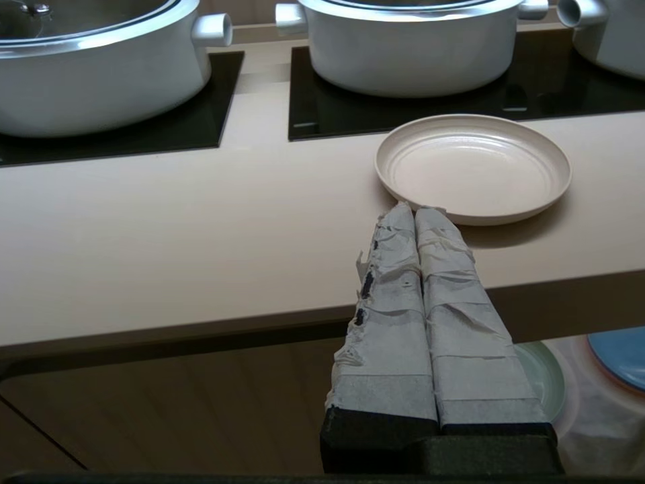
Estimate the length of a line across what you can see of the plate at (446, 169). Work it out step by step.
Real size ≈ 19.1 cm
Opposite edges: (376, 169), (571, 169)
Apparent size = 571 − 376 = 195 px
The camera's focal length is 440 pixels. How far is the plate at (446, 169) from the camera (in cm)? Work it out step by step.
Distance = focal length × real size / apparent size = 440 × 19.1 / 195 = 43.1 cm
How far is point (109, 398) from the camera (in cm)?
35.6
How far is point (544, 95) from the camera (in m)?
0.614
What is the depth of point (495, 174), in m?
0.453
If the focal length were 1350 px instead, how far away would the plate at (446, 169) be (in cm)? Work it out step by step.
Distance = focal length × real size / apparent size = 1350 × 19.1 / 195 = 132.2 cm
